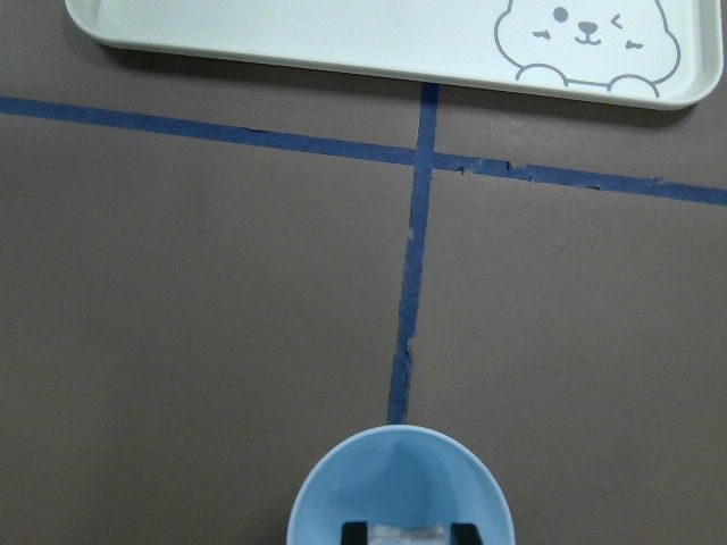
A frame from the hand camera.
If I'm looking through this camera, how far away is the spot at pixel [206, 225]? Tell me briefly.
I'd estimate 282 mm.
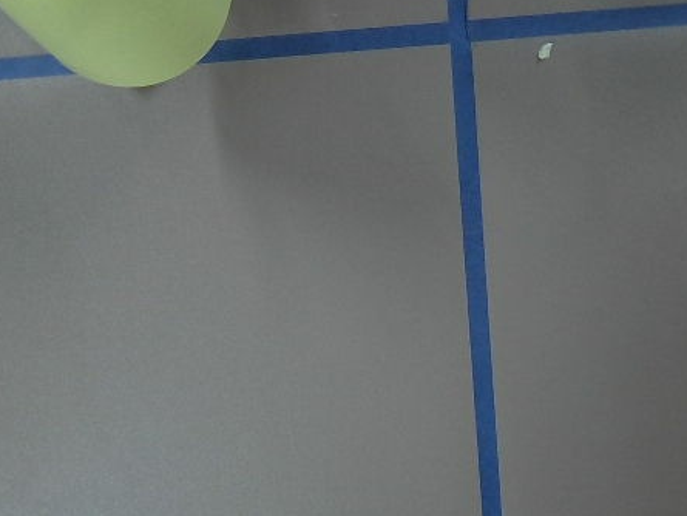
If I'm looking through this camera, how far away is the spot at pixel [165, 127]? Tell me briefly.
I'd estimate 349 mm.
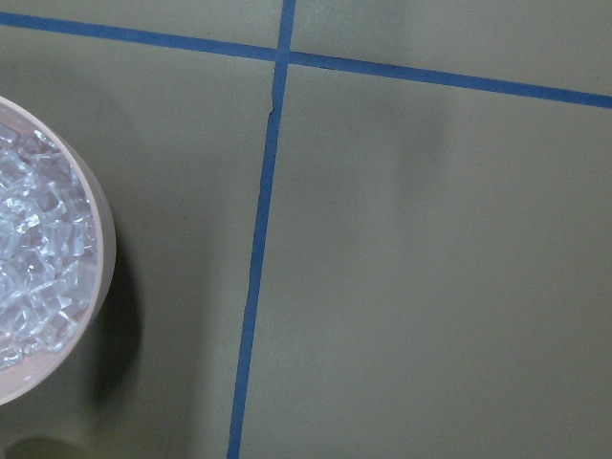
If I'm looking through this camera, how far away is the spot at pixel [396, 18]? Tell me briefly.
I'd estimate 359 mm.
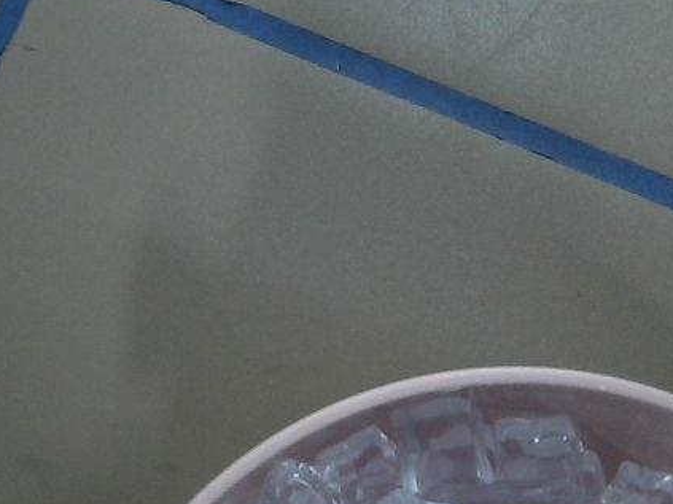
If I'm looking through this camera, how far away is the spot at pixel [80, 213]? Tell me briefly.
I'd estimate 255 mm.
